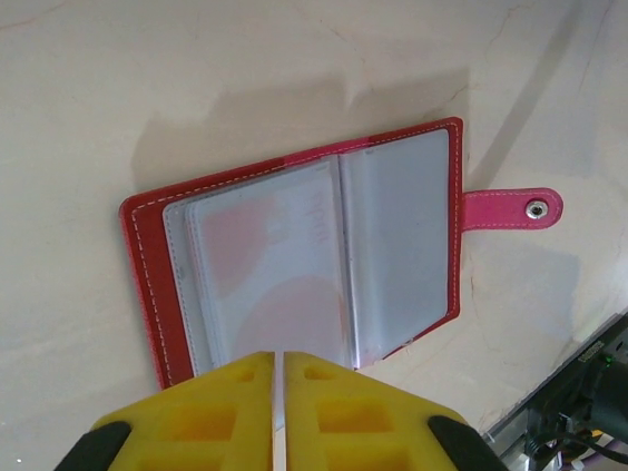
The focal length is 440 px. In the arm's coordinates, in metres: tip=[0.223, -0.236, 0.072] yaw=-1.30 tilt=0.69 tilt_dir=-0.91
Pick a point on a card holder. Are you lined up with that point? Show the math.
Card holder: at (320, 251)
Spot straight below the gripper: (180, 301)
Offset right in the picture ≈ 0.055 m
Offset up in the picture ≈ 0.005 m
Picture right, in the arm's axes = (cos(yaw), sin(yaw)) = (cos(-1.30), sin(-1.30)) = (0.267, -0.964)
Picture up, in the arm's axes = (-sin(yaw), cos(yaw)) = (0.964, 0.267)
Move = offset right * picture right + offset up * picture up = 0.055 * (0.267, -0.964) + 0.005 * (0.964, 0.267) = (0.020, -0.052) m
Goal = tip + move = (0.223, -0.236) + (0.020, -0.052) = (0.243, -0.288) m
Length of the move = sqrt(0.020^2 + (-0.052)^2) = 0.056 m
Lined up (within 0.02 m)? 0.056 >= 0.02, so no
